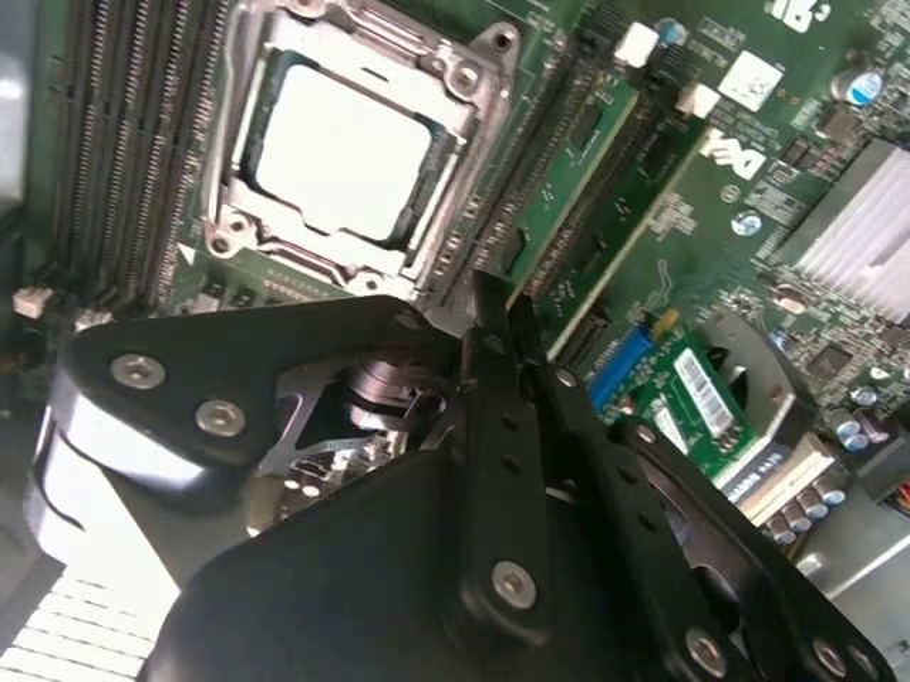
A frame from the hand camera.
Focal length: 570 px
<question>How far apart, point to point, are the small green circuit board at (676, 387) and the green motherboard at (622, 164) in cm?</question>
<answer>6.8cm</answer>
